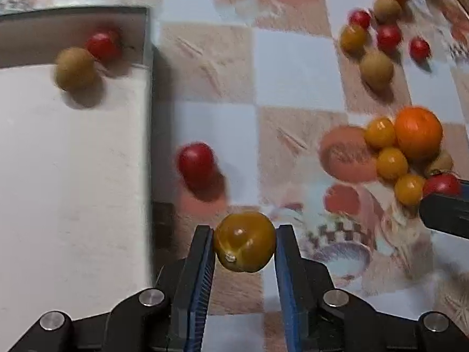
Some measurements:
Query: A person faces the camera. To push the yellow cherry tomato at <245, 241> toward the brown fruit at <75, 69>, which way should they slide it, their left or right?
Options: left | right
Result: right
Query: If you widened the canvas to add room next to the yellow cherry tomato at <245, 241> on the side away from the brown fruit at <75, 69>, which edge would you extend, left or right?
Options: right | left
Result: right
Query: If paint floods the photo upward from the bottom, does the yellow cherry tomato at <245, 241> stay clear of it longer than the brown fruit at <75, 69>?
Options: no | yes
Result: no
